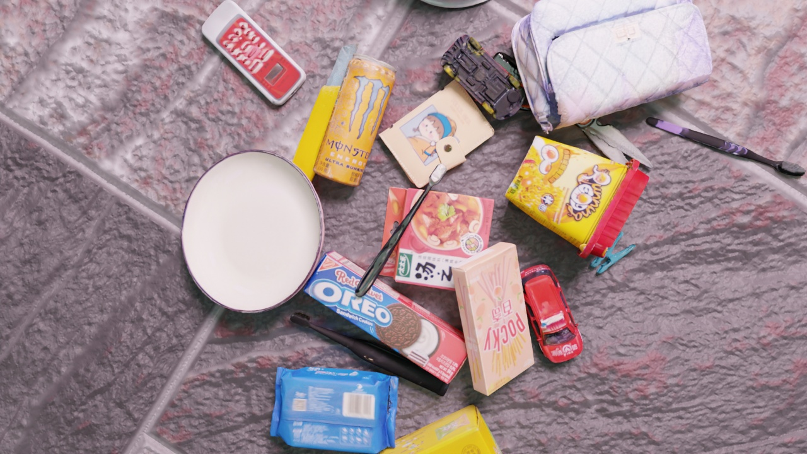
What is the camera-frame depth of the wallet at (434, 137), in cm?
69.2
